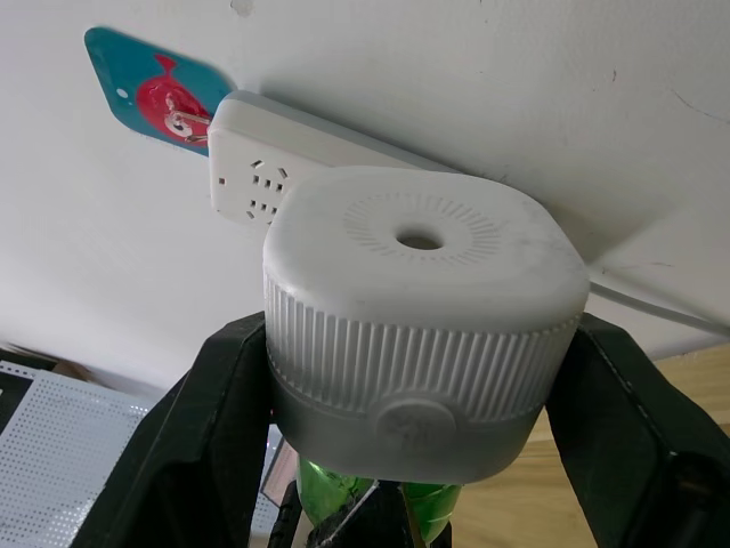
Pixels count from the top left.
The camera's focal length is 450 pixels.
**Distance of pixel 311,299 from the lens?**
66 millimetres

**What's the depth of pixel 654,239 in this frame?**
253 millimetres

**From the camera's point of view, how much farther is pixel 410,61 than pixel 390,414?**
128 millimetres

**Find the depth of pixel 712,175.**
205 millimetres

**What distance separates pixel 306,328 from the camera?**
68 millimetres

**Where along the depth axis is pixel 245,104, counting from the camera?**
213 millimetres

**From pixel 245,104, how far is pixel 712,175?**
223 millimetres

